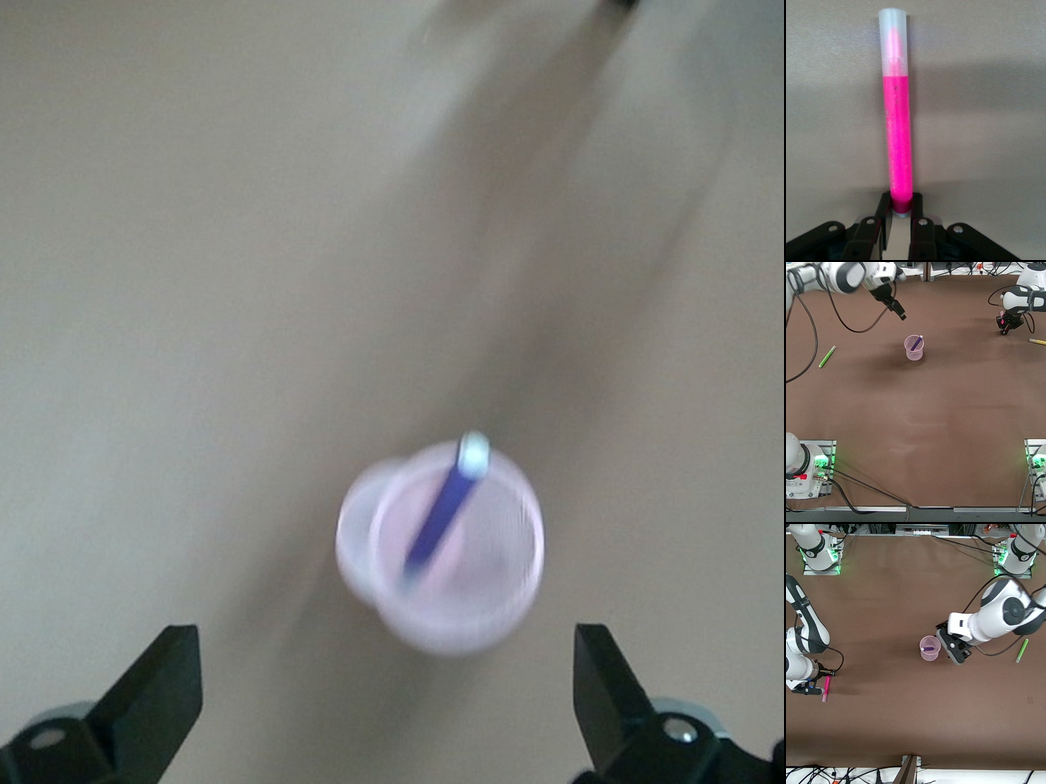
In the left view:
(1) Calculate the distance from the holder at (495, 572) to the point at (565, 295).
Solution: 198 mm
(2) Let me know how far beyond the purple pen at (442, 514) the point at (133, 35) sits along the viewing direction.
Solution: 67 mm
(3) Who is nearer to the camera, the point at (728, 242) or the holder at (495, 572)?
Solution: the holder at (495, 572)
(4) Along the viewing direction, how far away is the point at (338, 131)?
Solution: 416 mm
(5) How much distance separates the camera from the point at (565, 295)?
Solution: 442 mm
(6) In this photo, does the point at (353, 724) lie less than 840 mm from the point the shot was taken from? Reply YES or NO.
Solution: YES
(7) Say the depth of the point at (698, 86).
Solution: 504 mm
